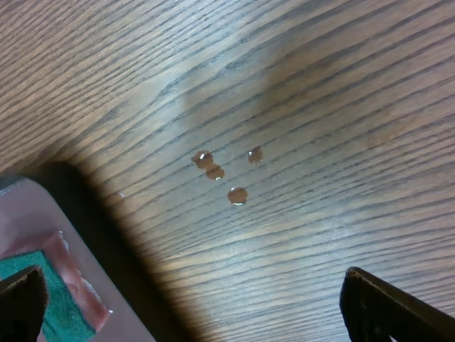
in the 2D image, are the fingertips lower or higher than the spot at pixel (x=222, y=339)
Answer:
The fingertips are higher in the 2D image.
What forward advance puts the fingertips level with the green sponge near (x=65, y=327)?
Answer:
0.102 m along the approach axis.
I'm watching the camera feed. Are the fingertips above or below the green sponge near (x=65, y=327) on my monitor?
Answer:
The fingertips appear above the green sponge near (x=65, y=327) in the image.
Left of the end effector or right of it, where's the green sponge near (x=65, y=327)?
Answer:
left
